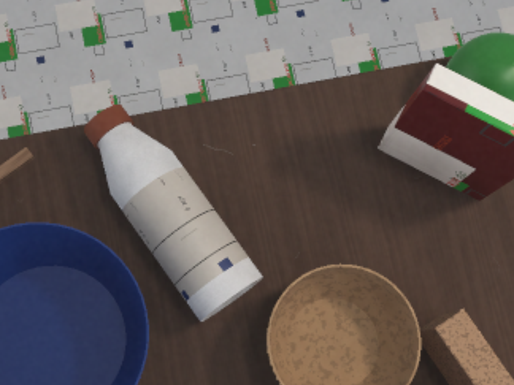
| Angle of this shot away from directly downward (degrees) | 14 |
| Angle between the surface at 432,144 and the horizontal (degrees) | 90 |
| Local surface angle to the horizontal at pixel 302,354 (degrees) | 0 |
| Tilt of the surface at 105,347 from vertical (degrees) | 90 |
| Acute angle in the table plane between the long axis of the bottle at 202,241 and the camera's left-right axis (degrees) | 54 |
